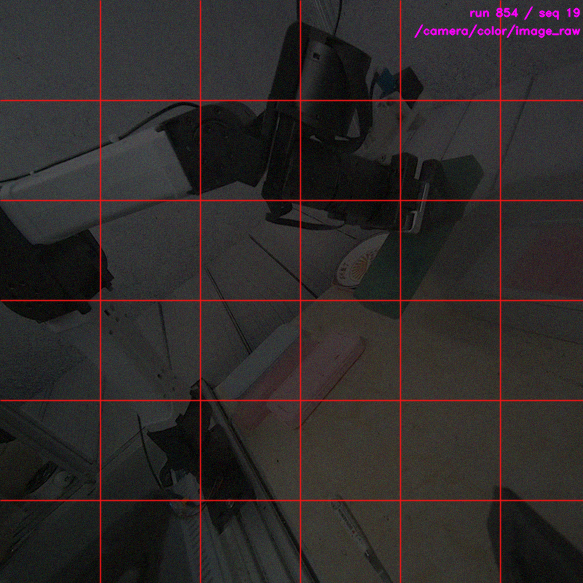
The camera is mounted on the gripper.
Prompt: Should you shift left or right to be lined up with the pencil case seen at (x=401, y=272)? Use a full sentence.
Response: Compared with the jaws, the pencil case seen at (x=401, y=272) is off to the right.

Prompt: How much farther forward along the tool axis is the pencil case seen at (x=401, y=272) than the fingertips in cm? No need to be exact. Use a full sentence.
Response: The forward offset of the pencil case seen at (x=401, y=272) from the gripper's fingertips along the gripper's pointing direction is 30 cm.

